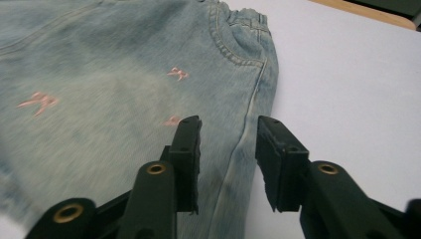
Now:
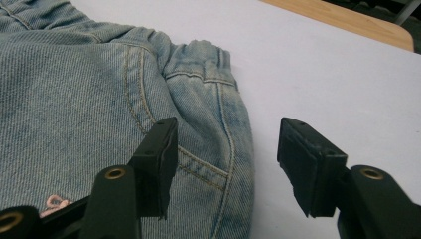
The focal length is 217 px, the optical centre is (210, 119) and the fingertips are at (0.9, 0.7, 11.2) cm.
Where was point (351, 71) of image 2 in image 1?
[370, 39]
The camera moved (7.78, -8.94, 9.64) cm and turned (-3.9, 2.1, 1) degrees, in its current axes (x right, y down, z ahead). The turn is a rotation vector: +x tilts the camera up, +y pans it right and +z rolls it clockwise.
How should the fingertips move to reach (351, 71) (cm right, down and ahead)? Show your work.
In image 1: (370, 39)
Lens distortion: small
With the camera's turn undone = (370, 39) rotated by (3.9, -2.1, -1) degrees = (361, 21)
Disparity in y = 21 - 71 = -50 px
Pixels from centre = 21 - 119 = -98 px
Depth = (focal length × move down - pixels from centre × move ahead) / disparity = (217 × (-8.94) - (-98) × 9.64) / (-50) = (-1939.98 - (-944.72)) / (-50) = -995.26 / (-50) = 19.9 cm
Right of the camera ≈ 13.2 cm
Down from the camera ≈ -4.5 cm
From the fingertips = (right, down, depth) - fingertips = (13.2, -4.5, 19.9) - (0.9, 0.7, 11.2) = (12.3, -5.2, 8.7) cm
Would the fingertips close on that exact spot? no
